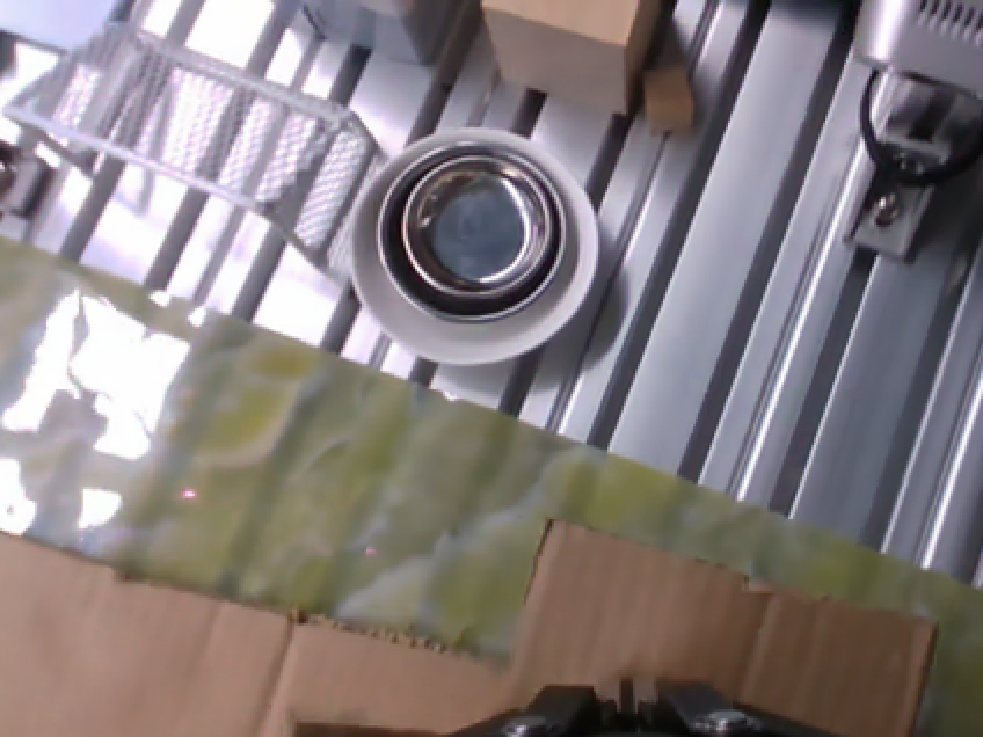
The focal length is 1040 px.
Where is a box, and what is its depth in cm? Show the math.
Location: (571, 45)
Edge pixels: (497, 56), (645, 56)
Size in pixels = 645 - 497 = 148 px
Physical size ≈ 6.1 cm
Depth = focal length · physical size / size in pixels = 1040 · 6.1 / 148 = 42.9 cm
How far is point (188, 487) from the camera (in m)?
0.413
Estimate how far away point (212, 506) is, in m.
0.412
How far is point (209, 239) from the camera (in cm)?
43.5
